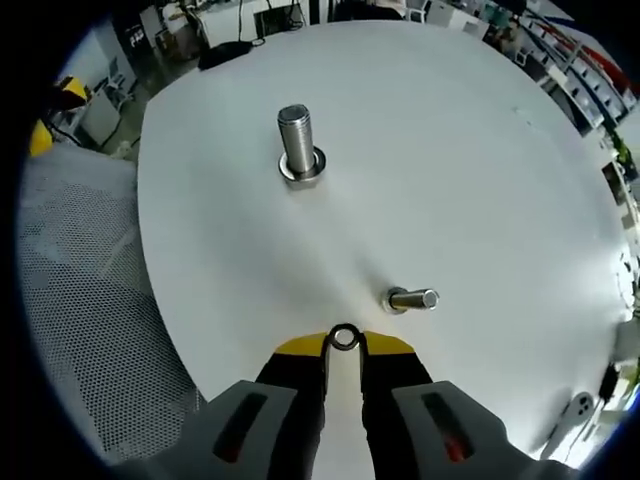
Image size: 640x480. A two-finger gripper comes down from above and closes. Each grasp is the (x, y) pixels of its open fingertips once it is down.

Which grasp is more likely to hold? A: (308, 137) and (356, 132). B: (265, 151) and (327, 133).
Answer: B

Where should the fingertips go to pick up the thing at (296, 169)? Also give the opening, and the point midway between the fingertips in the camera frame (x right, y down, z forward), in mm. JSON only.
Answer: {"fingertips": [[254, 157], [342, 135]], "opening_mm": 65, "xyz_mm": [-25, -68, 136]}

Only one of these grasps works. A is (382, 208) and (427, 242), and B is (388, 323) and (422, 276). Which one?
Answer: B

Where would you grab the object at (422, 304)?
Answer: [[384, 281], [429, 315]]

